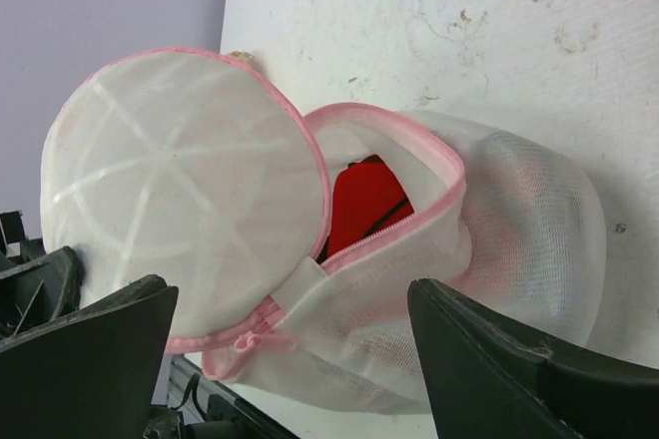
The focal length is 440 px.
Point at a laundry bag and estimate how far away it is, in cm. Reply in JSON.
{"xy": [194, 176], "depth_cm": 19.8}
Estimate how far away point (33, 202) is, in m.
0.65
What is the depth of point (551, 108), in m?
0.25
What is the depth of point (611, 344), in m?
0.21
